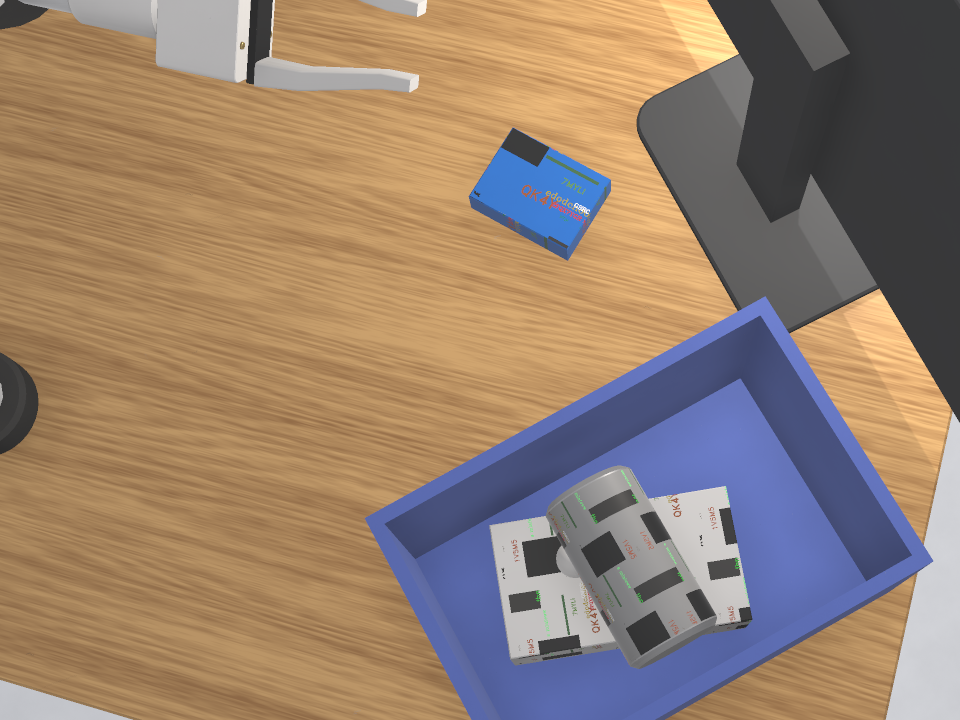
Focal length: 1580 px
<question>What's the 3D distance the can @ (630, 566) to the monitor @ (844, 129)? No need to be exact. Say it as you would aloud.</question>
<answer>Thirteen inches</answer>
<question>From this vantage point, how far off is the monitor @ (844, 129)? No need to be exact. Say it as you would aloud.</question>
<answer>Forty-one inches</answer>
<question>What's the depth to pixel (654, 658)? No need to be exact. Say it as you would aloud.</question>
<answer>Forty inches</answer>
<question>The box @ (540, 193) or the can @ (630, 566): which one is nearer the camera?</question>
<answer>The can</answer>
